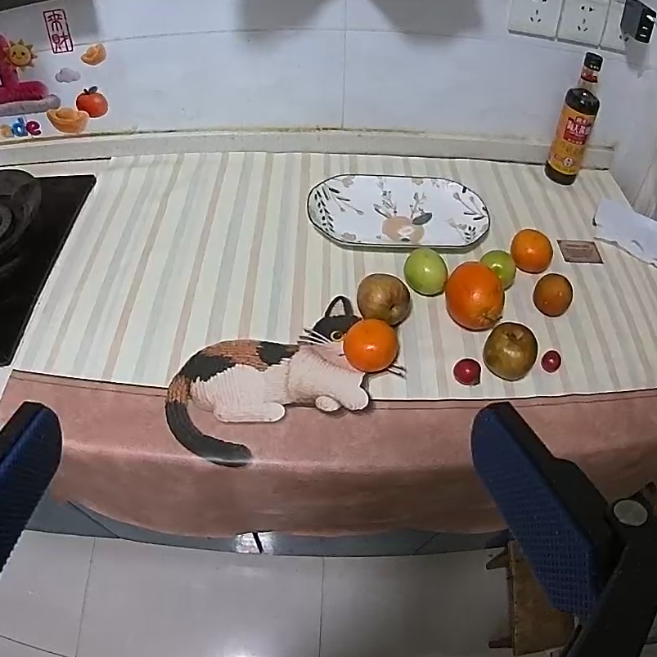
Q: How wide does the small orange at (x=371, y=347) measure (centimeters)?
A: 6.2 centimeters.
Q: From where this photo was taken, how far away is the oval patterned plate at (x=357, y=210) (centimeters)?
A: 74.8 centimeters.
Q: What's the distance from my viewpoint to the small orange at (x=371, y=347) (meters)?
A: 0.544 meters.
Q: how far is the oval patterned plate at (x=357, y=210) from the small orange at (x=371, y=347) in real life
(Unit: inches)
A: 10.5 inches.
